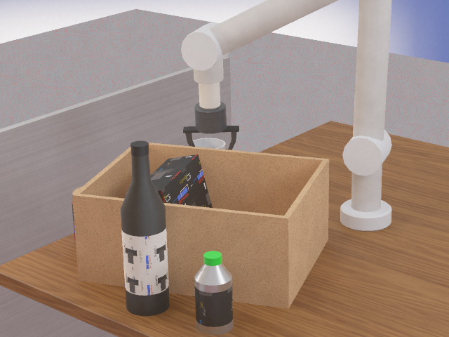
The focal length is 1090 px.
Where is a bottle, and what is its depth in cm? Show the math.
Location: (213, 296)
Edge pixels: (195, 293), (232, 292)
Span in pixels = √((232 - 195)² + (293 - 292)²) = 37 px
True span ≈ 6.1 cm
Distance = focal length × true span / span in pixels = 1090 × 6.1 / 37 = 179.7 cm
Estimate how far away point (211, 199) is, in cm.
220.3
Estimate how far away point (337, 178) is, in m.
2.472
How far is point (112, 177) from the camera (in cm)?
209.7
